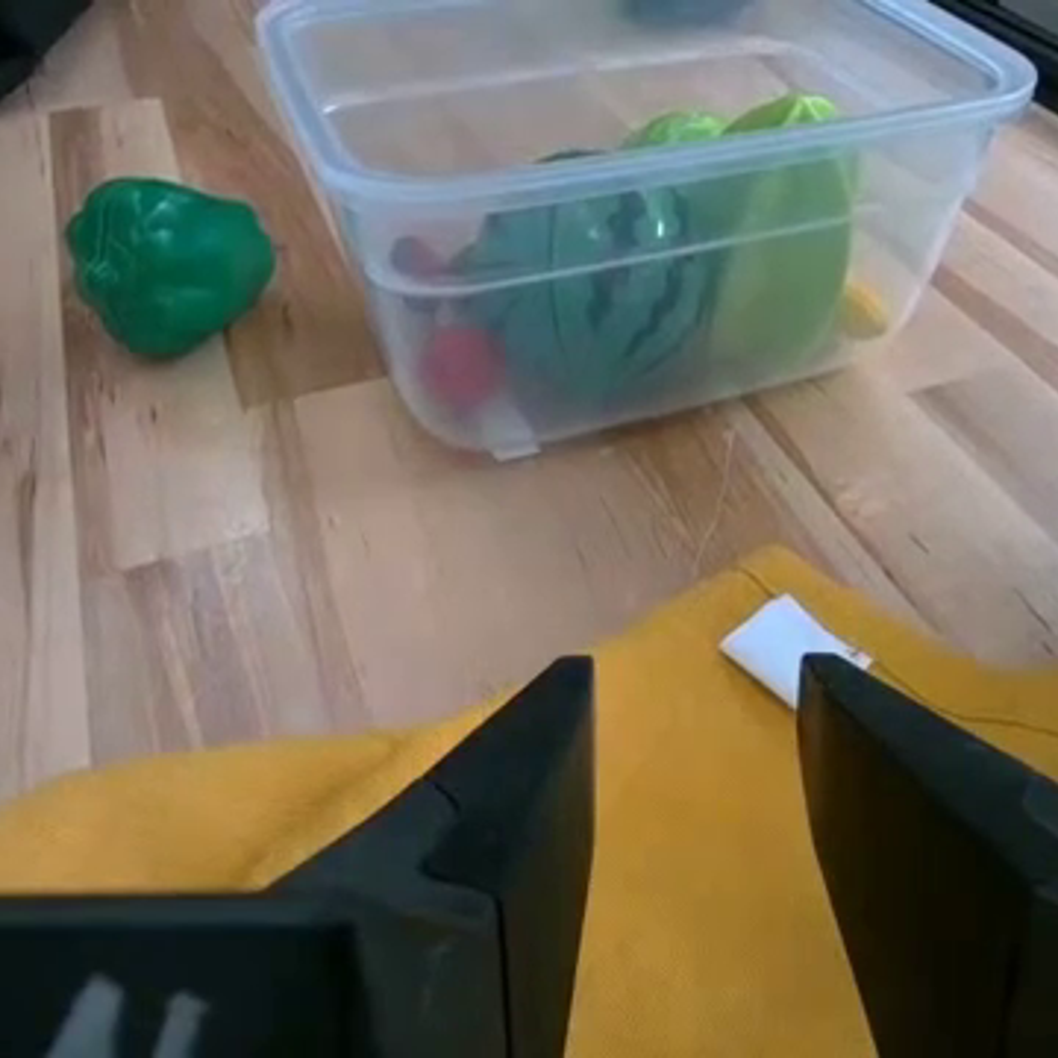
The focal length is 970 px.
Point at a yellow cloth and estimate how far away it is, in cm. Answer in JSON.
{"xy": [712, 965], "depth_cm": 16.1}
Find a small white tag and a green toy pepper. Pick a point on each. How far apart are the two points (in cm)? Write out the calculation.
Small white tag: at (780, 636), depth: about 19.4 cm
Green toy pepper: at (171, 248), depth: about 25.6 cm
Difference across the image: about 17.9 cm
Depth difference = 25.6 - 19.4 = 6.2 cm
Straight-line distance = sqrt(difference across the image^2 + depth difference^2) = sqrt(17.9^2 + 6.2^2) = 18.9 cm
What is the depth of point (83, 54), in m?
0.44
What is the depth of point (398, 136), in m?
0.28
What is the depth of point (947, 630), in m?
0.22
